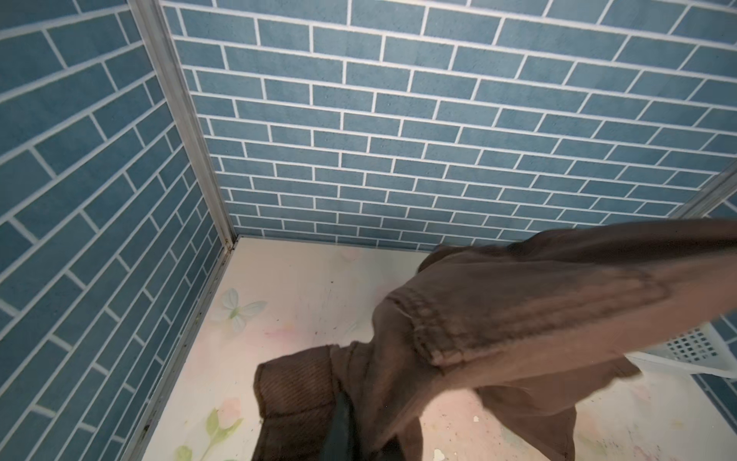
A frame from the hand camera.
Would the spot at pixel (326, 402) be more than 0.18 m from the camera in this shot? nope
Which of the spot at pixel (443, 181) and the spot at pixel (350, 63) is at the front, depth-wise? spot at pixel (350, 63)
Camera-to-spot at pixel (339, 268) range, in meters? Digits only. 0.689
